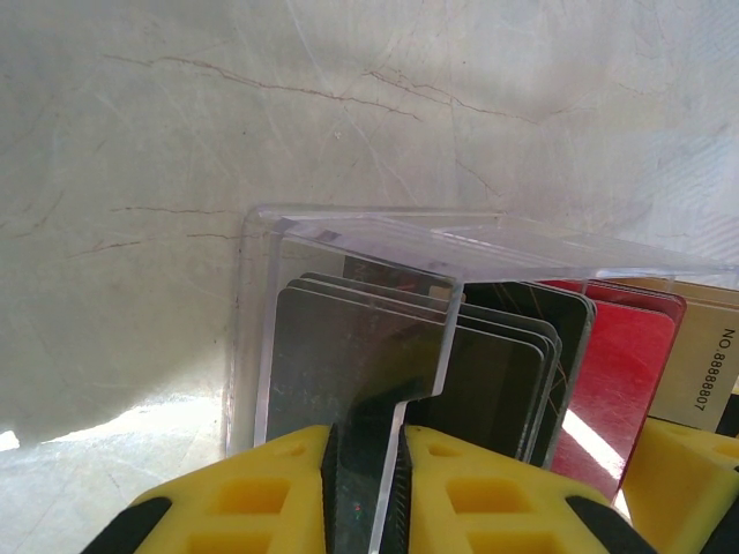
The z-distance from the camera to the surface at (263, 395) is eleven centimetres.
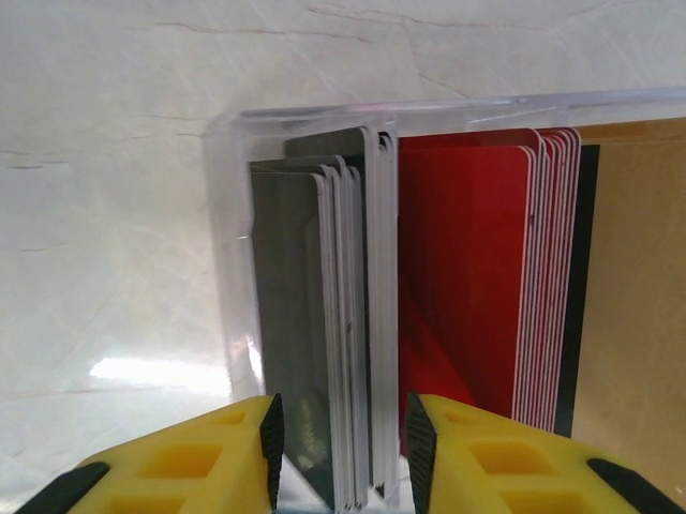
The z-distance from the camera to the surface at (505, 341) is nine centimetres.
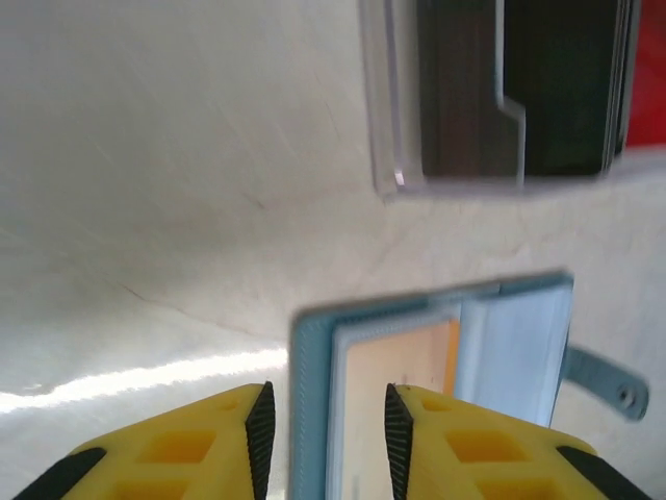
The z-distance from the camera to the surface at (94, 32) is ten centimetres.
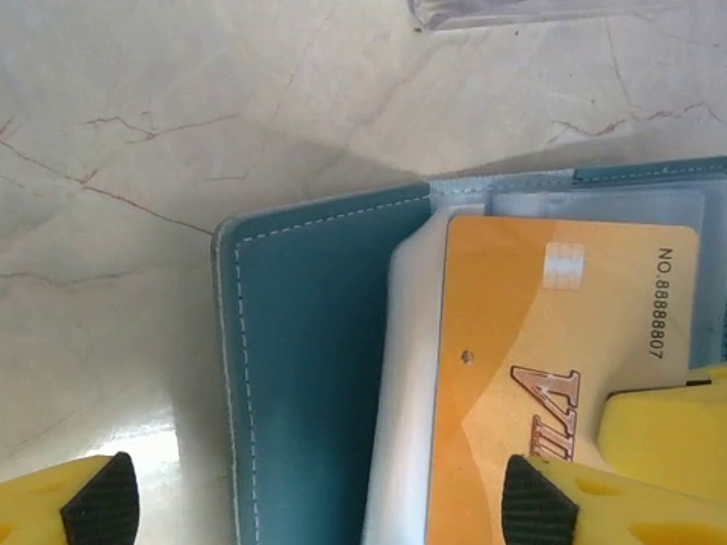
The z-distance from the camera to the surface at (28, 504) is seven centimetres.
